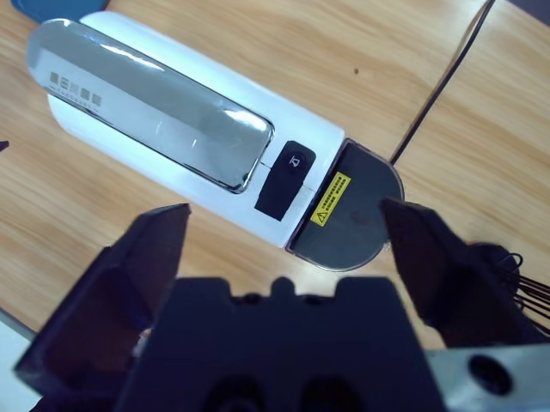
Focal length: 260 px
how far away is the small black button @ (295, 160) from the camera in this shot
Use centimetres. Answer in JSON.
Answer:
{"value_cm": 15.4}
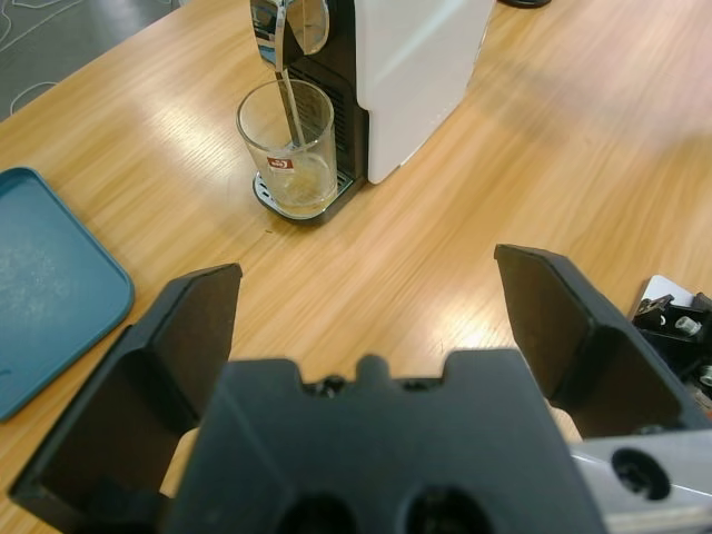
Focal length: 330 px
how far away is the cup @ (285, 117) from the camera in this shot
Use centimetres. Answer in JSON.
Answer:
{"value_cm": 29.8}
